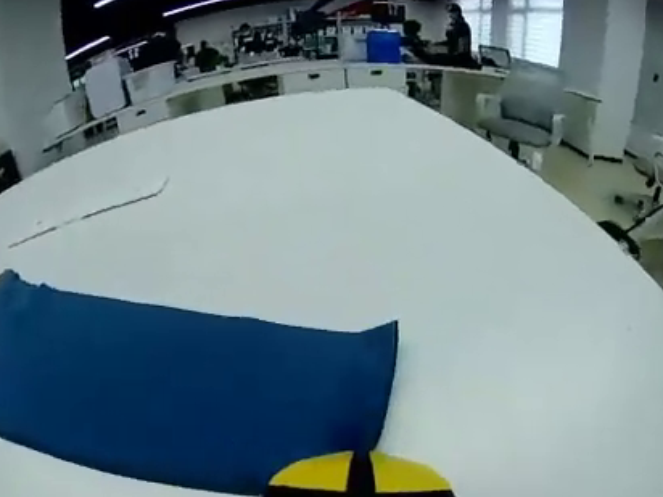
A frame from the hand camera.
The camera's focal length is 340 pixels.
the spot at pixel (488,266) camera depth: 0.23 meters.
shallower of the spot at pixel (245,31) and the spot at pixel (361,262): The spot at pixel (361,262).
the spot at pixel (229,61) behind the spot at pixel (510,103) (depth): 2.74 meters.
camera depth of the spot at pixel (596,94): 2.40 meters.
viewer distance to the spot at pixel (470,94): 2.37 meters.
